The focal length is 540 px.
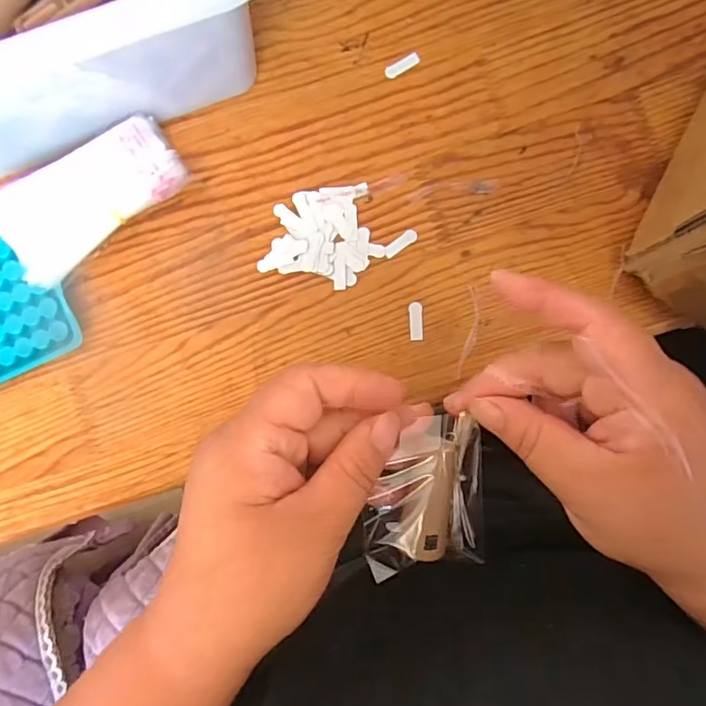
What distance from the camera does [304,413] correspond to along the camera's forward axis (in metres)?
0.21

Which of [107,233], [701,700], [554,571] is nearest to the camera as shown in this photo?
[701,700]

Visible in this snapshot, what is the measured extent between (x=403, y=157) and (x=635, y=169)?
0.14 meters

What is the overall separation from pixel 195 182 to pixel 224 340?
0.329ft

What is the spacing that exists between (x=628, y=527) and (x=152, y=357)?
0.863 ft

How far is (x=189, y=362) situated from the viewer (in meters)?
0.33

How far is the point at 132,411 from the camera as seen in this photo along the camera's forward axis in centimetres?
32.6

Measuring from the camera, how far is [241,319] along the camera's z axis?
325 mm

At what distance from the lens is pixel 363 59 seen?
0.33 meters

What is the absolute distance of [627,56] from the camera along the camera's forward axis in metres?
0.32

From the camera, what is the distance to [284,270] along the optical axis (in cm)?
32.7

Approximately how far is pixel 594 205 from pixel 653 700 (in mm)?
253

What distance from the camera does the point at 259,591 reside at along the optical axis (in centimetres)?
18.7

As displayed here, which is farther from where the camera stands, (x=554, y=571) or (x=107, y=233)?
(x=107, y=233)

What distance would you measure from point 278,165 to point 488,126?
0.13m

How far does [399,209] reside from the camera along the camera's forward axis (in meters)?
0.33

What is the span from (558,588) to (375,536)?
0.340 feet

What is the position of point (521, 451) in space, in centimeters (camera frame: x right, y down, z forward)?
(6.8, 4.0, 22.0)

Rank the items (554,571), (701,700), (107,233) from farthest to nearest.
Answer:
(107,233), (554,571), (701,700)

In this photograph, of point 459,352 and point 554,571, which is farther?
point 459,352

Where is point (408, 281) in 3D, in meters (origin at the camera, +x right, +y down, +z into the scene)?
(0.033, -0.043, 0.323)

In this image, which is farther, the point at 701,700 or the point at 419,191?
the point at 419,191

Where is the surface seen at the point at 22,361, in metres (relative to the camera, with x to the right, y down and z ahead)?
(-0.200, 0.005, 0.326)
